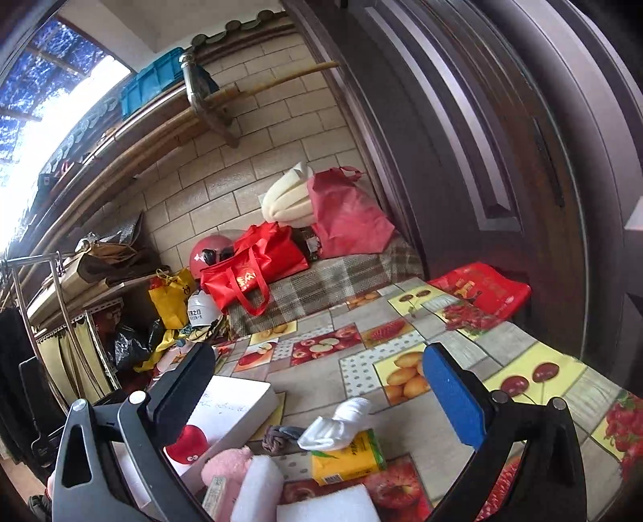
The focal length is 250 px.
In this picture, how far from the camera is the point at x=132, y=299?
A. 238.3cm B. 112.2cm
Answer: B
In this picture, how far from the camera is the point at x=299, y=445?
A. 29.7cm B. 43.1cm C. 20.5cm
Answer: C
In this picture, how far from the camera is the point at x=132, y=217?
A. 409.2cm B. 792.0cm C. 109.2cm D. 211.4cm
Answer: C
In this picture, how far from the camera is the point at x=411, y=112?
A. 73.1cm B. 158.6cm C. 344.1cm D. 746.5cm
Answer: A
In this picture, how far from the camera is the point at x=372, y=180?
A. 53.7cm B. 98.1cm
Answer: B
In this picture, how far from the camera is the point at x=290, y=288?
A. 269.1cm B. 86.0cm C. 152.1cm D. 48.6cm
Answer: B
